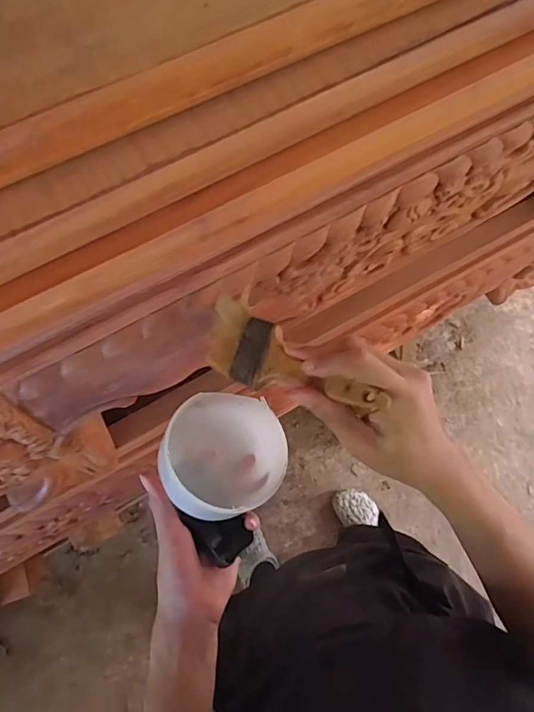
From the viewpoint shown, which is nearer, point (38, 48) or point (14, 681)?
point (38, 48)

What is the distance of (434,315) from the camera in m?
0.905

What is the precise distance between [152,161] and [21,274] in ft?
0.353

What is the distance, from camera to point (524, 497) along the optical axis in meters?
1.557

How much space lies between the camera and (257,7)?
0.274 m

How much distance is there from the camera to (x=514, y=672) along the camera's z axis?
32.3 centimetres

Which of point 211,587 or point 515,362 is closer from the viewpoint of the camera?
point 211,587

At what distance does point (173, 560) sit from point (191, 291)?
246 millimetres

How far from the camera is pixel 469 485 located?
0.378 meters

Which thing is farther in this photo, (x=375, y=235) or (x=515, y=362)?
(x=515, y=362)

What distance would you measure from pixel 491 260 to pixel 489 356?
0.924 meters

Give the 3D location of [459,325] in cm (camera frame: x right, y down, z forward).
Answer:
(70.2, -11.2, 173.4)

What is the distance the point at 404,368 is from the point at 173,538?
26.4 centimetres

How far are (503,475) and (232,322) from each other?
4.883ft

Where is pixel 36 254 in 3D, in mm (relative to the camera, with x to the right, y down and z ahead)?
(-141, -62, 291)

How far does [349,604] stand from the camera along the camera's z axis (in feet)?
1.648

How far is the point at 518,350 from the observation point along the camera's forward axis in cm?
170.7

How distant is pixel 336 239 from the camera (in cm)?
44.2

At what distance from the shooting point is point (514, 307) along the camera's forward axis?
1752 mm

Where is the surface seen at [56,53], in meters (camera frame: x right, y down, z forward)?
(-0.118, -0.169, 0.266)

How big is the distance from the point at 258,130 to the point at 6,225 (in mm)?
162

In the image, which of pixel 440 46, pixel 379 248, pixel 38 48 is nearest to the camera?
pixel 38 48

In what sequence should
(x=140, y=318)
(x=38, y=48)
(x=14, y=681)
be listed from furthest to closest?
(x=14, y=681) > (x=140, y=318) > (x=38, y=48)
